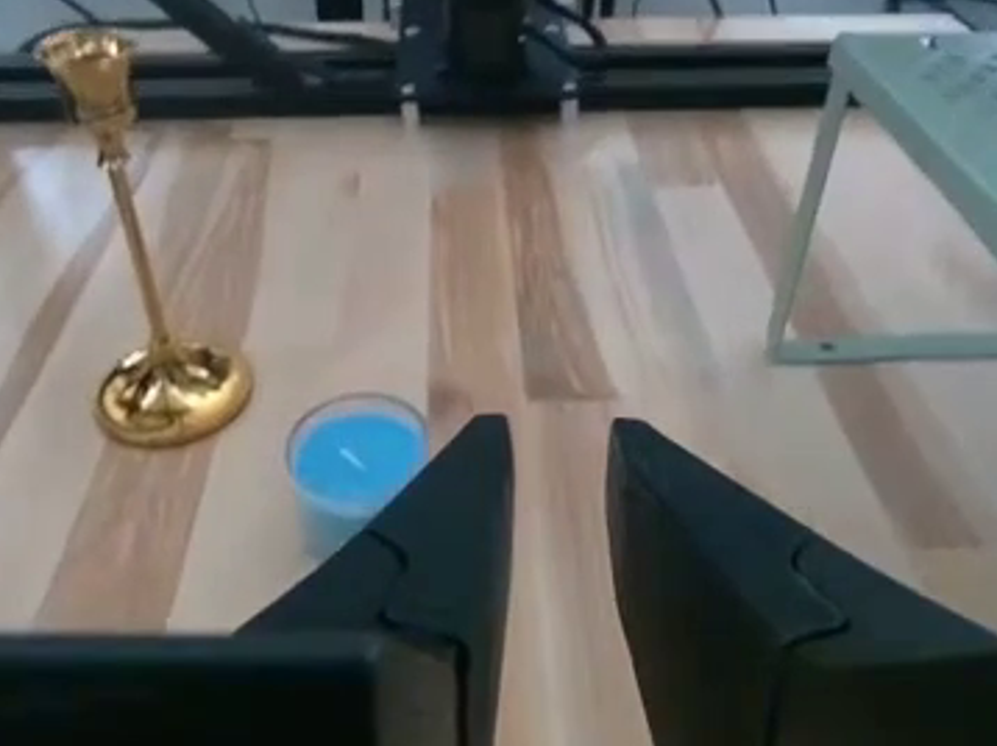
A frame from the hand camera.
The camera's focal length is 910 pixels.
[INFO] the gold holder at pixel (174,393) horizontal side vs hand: left
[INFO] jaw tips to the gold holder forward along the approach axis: 0.245 m
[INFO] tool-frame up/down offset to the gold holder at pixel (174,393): down by 0.113 m
